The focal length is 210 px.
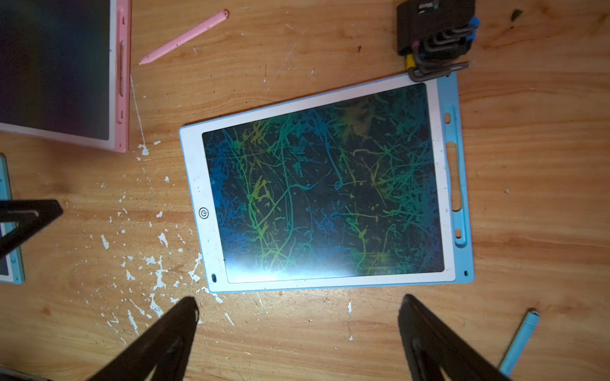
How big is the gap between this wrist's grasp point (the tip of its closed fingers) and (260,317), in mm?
193

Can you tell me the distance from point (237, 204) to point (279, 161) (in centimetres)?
6.8

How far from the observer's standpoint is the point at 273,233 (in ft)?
0.783

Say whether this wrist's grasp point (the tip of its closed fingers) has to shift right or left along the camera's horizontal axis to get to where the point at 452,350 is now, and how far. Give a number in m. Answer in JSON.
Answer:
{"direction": "right", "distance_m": 0.046}

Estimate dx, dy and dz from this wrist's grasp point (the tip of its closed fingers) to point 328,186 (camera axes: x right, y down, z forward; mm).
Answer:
(29, -51, 126)

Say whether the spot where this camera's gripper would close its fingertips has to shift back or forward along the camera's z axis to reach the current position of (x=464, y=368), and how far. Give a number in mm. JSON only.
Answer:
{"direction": "back", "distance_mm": 35}

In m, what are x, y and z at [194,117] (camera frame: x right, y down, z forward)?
(-0.123, -0.076, 0.250)

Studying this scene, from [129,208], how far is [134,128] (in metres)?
0.098

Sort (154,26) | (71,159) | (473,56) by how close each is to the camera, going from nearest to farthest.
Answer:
(473,56)
(154,26)
(71,159)

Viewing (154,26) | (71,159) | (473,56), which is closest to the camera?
(473,56)

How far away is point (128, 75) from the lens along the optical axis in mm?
262

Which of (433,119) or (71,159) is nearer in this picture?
(433,119)

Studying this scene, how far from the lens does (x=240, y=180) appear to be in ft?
0.792

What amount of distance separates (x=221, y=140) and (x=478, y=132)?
252mm

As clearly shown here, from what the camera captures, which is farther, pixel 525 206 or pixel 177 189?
pixel 177 189

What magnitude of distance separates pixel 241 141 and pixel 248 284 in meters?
0.154

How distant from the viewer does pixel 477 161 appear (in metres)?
0.191

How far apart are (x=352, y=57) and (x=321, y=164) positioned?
100 millimetres

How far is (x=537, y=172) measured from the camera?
0.599 feet

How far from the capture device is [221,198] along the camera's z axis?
0.815 ft

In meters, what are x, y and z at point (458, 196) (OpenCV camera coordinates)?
(0.148, 0.008, 0.198)

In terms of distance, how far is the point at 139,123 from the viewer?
0.876 ft

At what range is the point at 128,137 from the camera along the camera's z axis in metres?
0.272

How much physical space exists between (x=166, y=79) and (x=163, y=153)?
8.1 centimetres

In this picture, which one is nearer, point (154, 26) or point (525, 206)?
point (525, 206)

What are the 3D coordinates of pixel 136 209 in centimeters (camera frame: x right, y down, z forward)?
(-21.4, 2.8, 28.1)

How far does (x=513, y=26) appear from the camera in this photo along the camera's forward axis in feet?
0.578
